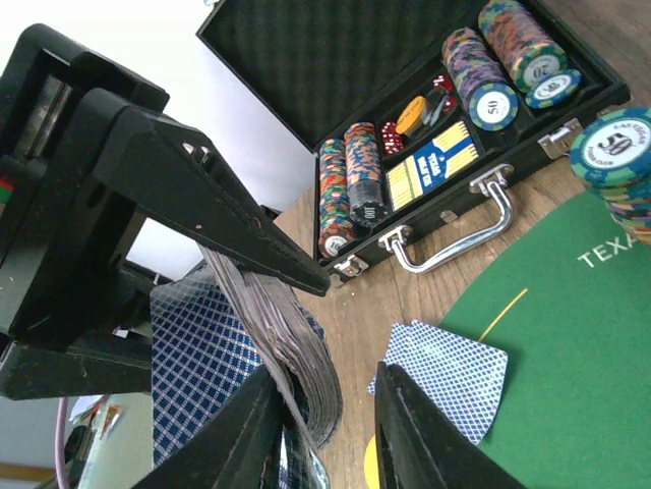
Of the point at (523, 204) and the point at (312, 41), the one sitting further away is the point at (312, 41).
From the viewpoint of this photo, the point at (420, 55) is 45 cm away.
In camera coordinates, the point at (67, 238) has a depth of 11 cm.
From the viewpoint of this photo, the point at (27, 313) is 11 cm away.
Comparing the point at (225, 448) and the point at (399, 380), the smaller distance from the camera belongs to the point at (225, 448).
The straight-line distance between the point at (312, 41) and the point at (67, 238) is 43 cm.
